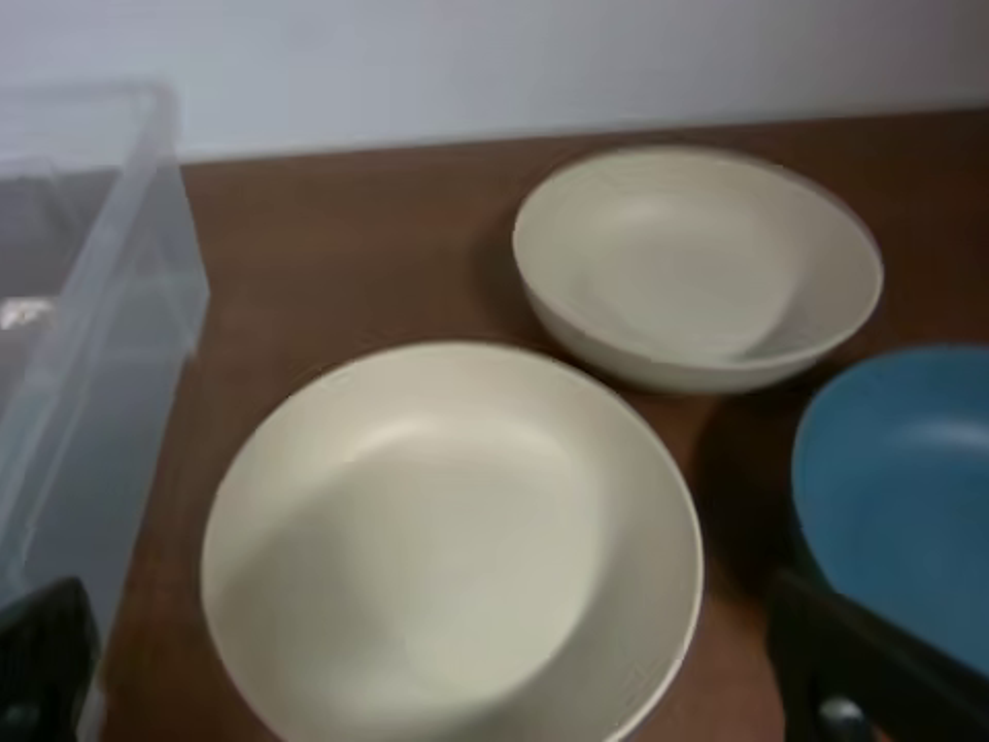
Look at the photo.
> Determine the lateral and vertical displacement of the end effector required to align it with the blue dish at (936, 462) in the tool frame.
Go 25.6 centimetres to the right and 10.6 centimetres down.
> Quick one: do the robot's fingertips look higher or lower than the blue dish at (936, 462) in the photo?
The robot's fingertips are lower in the photo.
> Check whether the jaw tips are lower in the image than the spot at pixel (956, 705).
No.
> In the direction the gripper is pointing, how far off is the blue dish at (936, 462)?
Still 20.8 centimetres.
